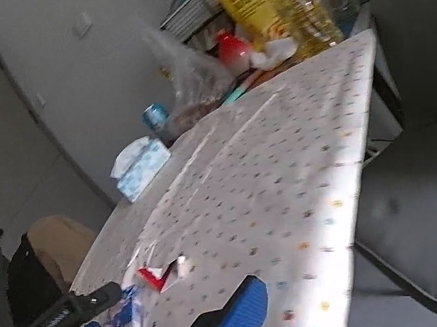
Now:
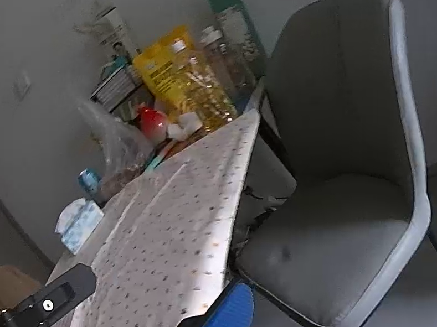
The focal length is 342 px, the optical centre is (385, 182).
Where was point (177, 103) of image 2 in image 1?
[263, 29]
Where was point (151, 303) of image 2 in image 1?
[230, 288]
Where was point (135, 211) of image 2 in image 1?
[209, 150]
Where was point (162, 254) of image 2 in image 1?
[247, 212]
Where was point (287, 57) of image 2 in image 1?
out of view
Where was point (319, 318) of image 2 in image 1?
out of view
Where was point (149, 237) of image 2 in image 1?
[228, 185]
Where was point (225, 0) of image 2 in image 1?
out of view
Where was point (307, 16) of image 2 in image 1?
out of view
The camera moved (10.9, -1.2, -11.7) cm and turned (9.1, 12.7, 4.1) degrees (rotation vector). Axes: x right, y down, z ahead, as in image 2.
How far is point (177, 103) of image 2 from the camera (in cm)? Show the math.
In image 1: (263, 29)
Lens distortion: too large to triangulate
Depth by eye ≈ 84.2 cm
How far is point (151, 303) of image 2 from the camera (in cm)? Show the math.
In image 1: (230, 288)
Lens distortion: too large to triangulate
Depth by eye ≈ 31.1 cm
